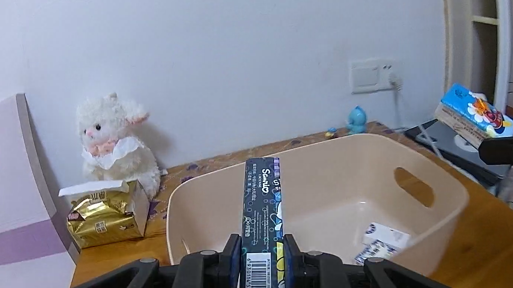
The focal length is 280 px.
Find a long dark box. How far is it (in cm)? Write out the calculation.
Location: (262, 229)
Endpoints: (241, 236), (282, 236)
Span in pixels = 282 - 241 = 41 px
Physical span ~ 1.9 cm
Depth = focal length * physical span / span in pixels = 280 * 1.9 / 41 = 13.0 cm
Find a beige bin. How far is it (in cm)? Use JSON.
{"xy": [448, 207], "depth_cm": 25.8}
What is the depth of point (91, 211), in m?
0.40
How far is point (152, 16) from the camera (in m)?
0.47
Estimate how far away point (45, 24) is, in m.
0.39
